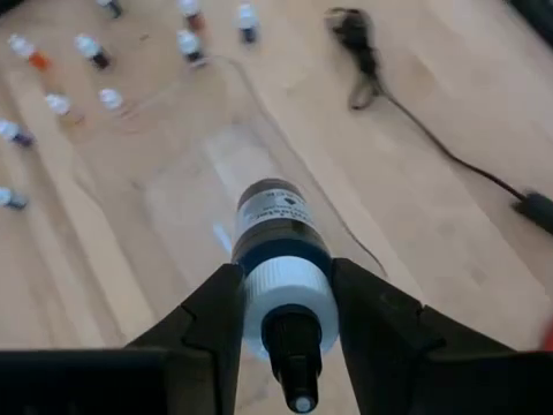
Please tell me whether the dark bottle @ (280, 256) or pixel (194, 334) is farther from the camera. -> the dark bottle @ (280, 256)
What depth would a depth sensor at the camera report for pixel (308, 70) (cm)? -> about 40.7 centimeters
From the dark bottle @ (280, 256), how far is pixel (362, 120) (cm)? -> about 32.0 centimeters
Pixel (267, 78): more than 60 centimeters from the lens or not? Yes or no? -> no
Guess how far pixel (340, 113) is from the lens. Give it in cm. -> about 39.5 centimeters
